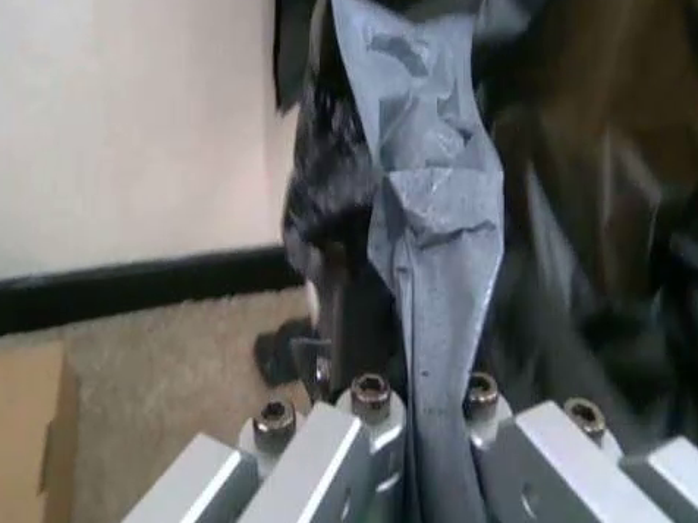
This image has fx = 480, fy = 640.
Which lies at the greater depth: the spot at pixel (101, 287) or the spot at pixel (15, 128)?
spot at pixel (101, 287)
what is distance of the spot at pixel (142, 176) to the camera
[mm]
475
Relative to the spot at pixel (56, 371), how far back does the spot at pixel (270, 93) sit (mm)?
65
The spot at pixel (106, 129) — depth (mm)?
442
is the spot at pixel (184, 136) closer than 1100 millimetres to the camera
Yes
